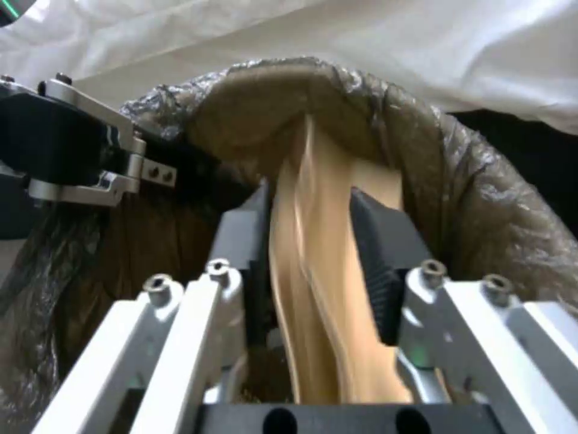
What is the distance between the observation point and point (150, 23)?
14.75 inches

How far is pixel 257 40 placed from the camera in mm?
424

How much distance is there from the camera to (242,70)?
0.654ft

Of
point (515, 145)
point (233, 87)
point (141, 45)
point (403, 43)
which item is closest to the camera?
point (233, 87)

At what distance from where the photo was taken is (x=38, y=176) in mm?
133

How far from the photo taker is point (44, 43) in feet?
1.202

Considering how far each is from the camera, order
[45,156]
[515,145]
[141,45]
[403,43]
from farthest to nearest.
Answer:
[515,145] > [403,43] > [141,45] > [45,156]

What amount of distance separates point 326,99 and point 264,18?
26.2 centimetres

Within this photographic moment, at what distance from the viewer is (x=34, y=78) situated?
1.288 ft

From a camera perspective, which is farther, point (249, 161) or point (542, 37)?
point (542, 37)

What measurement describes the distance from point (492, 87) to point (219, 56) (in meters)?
0.446

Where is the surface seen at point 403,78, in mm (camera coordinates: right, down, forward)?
(183, -168, 471)

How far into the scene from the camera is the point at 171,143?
0.641 feet

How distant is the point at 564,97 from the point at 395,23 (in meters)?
0.319

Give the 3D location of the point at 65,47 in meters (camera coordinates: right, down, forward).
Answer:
(-0.287, -0.162, 0.370)

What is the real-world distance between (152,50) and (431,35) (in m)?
0.422

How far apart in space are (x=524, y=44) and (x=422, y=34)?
0.173 metres

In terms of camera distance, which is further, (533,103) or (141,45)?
(533,103)

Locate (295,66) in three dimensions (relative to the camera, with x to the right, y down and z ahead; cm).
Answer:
(0.4, -7.8, 20.2)

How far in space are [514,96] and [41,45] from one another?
0.707 meters

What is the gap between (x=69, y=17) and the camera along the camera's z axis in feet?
1.173

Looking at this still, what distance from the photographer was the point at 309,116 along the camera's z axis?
0.212 meters

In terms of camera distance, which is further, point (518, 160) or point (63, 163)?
point (518, 160)
